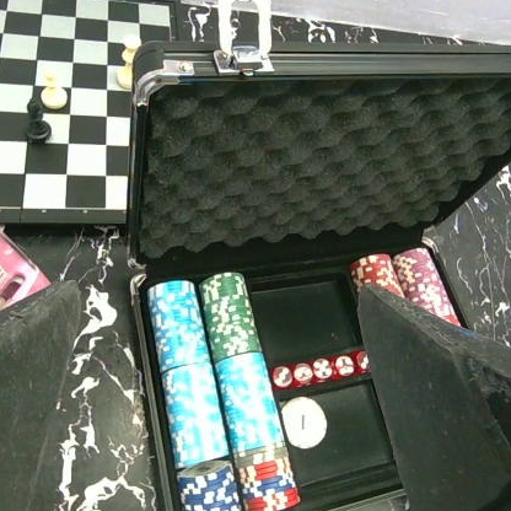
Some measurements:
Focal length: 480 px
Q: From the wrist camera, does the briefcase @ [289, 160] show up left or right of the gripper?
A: Right
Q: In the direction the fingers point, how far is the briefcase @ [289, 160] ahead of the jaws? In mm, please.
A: About 166 mm
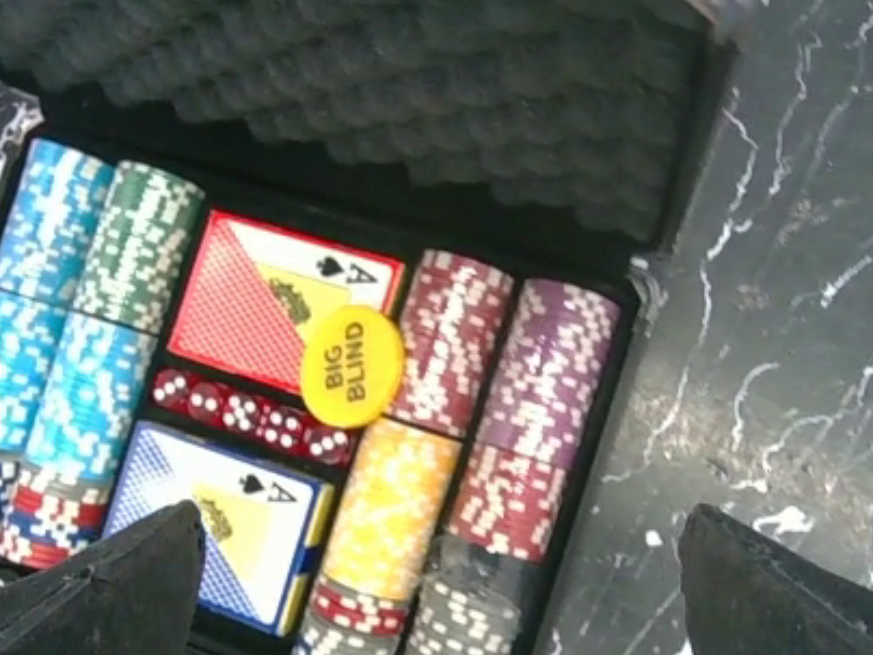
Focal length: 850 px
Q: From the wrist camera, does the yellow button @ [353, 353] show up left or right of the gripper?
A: Left
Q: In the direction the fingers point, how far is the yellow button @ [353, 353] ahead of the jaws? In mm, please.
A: About 159 mm
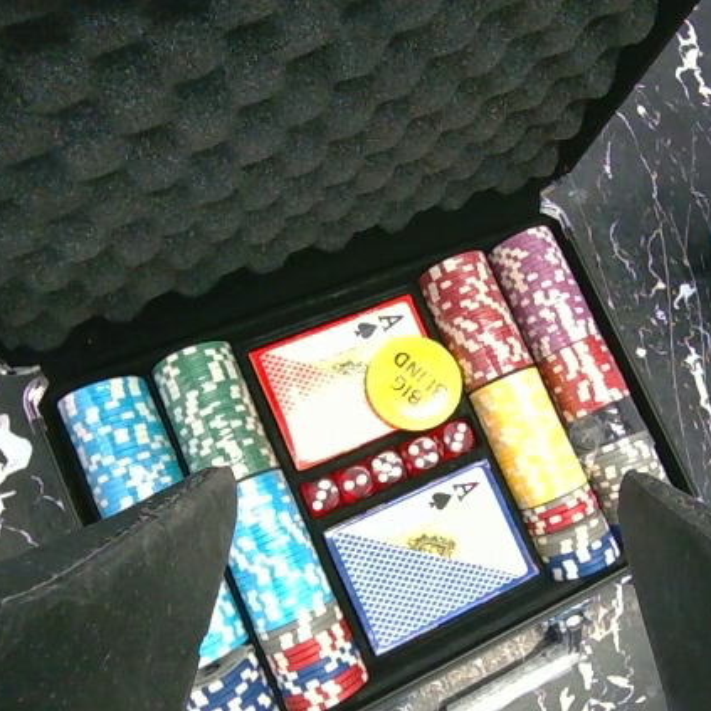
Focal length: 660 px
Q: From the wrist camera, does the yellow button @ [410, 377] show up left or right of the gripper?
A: Left
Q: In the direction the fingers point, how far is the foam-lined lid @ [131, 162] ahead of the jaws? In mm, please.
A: About 115 mm
